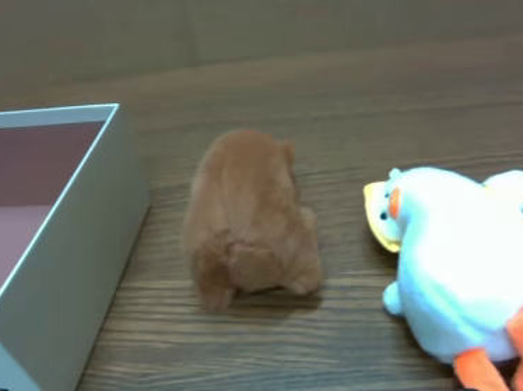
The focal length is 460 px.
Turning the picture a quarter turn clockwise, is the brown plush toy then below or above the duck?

above

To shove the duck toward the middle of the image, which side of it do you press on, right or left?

right

